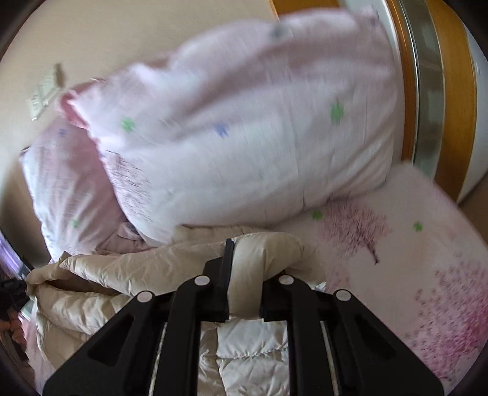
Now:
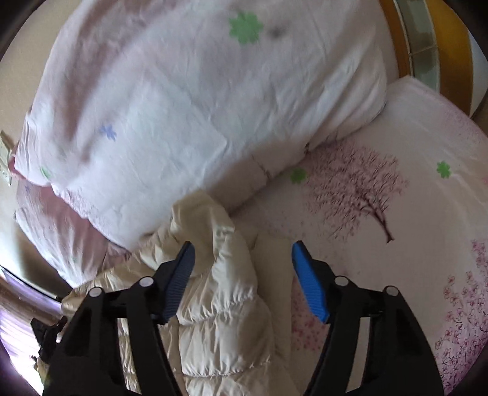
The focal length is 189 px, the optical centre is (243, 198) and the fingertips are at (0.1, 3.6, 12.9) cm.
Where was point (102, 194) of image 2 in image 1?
[169, 172]
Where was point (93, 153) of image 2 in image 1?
[191, 138]
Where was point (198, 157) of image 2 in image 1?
[275, 176]
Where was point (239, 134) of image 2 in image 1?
[306, 172]
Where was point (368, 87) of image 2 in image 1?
[379, 165]
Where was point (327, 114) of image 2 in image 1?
[351, 177]
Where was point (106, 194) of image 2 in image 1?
[174, 174]
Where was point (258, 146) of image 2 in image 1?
[310, 184]
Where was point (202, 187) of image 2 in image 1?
[262, 199]
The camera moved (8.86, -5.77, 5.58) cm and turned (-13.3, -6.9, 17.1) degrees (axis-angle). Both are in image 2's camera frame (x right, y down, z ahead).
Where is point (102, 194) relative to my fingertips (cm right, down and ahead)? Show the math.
Same point in image 1: (169, 172)
Lens distortion: too large to triangulate
Depth ≈ 18.4 cm
Right of the camera ≈ -17.2 cm
Down from the camera ≈ -0.5 cm
From the fingertips = (right, down, depth) - fingertips = (-17.2, -0.5, 18.4) - (0.1, 3.6, 12.9) = (-17.3, -4.1, 5.5) cm
Between the fingers? no
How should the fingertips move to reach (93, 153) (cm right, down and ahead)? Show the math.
Same point in image 1: (191, 138)
Lens distortion: too large to triangulate
Depth ≈ 13.5 cm
Right of the camera ≈ -14.4 cm
Down from the camera ≈ -4.3 cm
From the fingertips = (right, down, depth) - fingertips = (-14.4, -4.3, 13.5) - (0.1, 3.6, 12.9) = (-14.5, -7.9, 0.6) cm
Between the fingers? no
